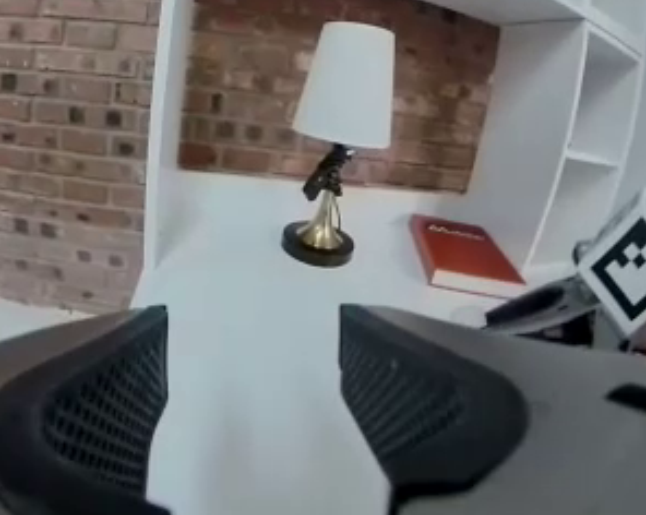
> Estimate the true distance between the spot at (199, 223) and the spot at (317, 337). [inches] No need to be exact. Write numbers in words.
twelve inches
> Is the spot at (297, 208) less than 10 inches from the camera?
no
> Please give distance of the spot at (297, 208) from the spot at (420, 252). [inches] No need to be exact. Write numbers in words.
ten inches
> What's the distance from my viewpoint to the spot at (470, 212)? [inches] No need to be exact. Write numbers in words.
thirty-two inches
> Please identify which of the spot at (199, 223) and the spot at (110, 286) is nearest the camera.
the spot at (199, 223)
